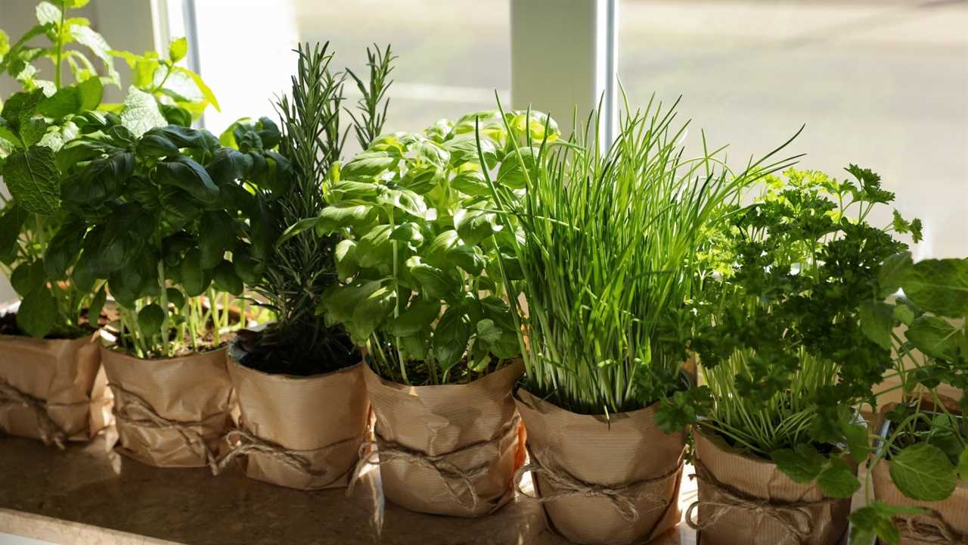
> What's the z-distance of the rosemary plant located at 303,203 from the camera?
~116.1 cm
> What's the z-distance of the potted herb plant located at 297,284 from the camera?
~117.3 cm
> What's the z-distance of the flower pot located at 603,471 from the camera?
~106.1 cm
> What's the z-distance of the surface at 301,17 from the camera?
~147.1 cm
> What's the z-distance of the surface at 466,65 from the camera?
~139.9 cm
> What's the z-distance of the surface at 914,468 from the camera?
~94.4 cm
